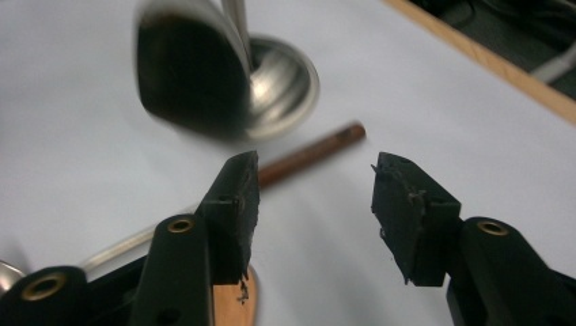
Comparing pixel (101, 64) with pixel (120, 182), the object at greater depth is pixel (101, 64).
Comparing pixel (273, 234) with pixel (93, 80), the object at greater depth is pixel (93, 80).
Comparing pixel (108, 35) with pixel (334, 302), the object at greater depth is pixel (108, 35).
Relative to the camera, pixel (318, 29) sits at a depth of 348 mm.
